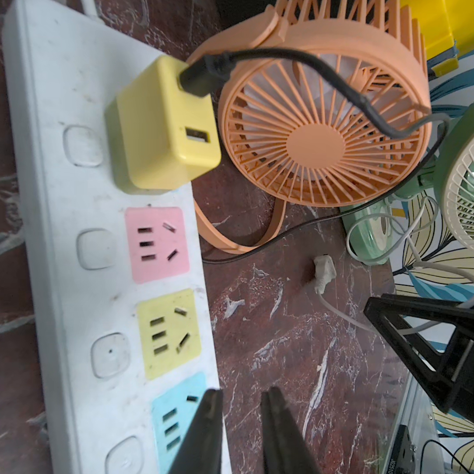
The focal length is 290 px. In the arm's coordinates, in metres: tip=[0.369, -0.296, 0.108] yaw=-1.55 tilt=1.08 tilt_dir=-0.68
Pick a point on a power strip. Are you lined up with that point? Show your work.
Power strip: at (109, 345)
Going straight down, the gripper lands at: (138, 377)
Gap right in the image ≈ -0.016 m
Gap up in the image ≈ 0.013 m
Image right, in the arm's axes = (cos(yaw), sin(yaw)) = (cos(-1.55), sin(-1.55)) = (0.021, -1.000)
Image up, in the arm's axes = (-sin(yaw), cos(yaw)) = (1.000, 0.021)
Move = gap right * image right + gap up * image up = -0.016 * (0.021, -1.000) + 0.013 * (1.000, 0.021) = (0.013, 0.016) m
Goal = tip + move = (0.369, -0.296) + (0.013, 0.016) = (0.382, -0.280) m
Distance to move = sqrt(0.013^2 + 0.016^2) = 0.021 m
Lined up (within 0.02 m)? 0.021 >= 0.02, so no
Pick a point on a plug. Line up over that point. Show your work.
Plug: at (161, 121)
Going straight down, the gripper lands at: (138, 377)
Gap right in the image ≈ -0.026 m (as if seen from straight overhead; perspective puts the point's pixel right of the landing spot)
Gap up in the image ≈ 0.091 m
Image right, in the arm's axes = (cos(yaw), sin(yaw)) = (cos(-1.55), sin(-1.55)) = (0.021, -1.000)
Image up, in the arm's axes = (-sin(yaw), cos(yaw)) = (1.000, 0.021)
Move = gap right * image right + gap up * image up = -0.026 * (0.021, -1.000) + 0.091 * (1.000, 0.021) = (0.090, 0.028) m
Goal = tip + move = (0.369, -0.296) + (0.090, 0.028) = (0.459, -0.268) m
Distance to move = sqrt(0.090^2 + 0.028^2) = 0.094 m
Lined up to begin with (within 0.02 m)? 0.094 >= 0.02, so no
